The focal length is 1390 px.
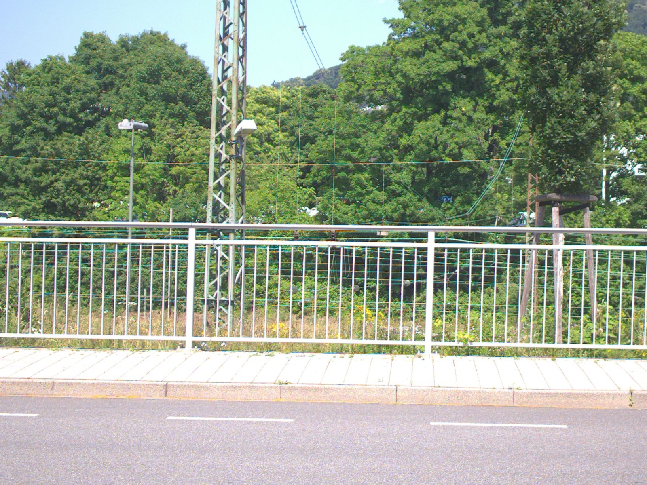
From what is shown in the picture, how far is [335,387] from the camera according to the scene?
1198 centimetres

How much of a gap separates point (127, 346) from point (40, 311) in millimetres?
1966

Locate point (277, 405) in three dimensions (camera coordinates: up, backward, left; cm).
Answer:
(-136, -1161, 39)

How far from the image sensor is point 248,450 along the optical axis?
357 inches

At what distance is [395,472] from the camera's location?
833cm

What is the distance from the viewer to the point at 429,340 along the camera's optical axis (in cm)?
1446

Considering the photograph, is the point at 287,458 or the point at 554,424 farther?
the point at 554,424

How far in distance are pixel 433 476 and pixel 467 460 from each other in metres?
0.62

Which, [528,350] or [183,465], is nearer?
[183,465]

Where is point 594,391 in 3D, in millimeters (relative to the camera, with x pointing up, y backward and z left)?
(-1275, -11906, -2331)

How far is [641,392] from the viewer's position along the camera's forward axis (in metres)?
11.8

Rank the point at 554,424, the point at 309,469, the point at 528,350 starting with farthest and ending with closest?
the point at 528,350 → the point at 554,424 → the point at 309,469

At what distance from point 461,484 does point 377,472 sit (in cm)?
56

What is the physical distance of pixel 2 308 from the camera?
16355 mm

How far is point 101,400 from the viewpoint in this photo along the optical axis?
39.0 ft

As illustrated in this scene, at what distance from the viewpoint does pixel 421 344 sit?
14059 mm

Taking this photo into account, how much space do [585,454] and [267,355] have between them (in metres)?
5.22

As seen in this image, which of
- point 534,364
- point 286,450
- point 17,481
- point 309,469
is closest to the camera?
point 17,481

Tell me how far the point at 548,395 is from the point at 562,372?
1.15 metres

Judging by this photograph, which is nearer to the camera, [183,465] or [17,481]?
[17,481]

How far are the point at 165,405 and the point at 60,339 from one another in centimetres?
352

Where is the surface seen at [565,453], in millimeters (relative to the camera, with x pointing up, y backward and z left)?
(-1401, -9222, -1618)

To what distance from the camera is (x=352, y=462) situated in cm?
869
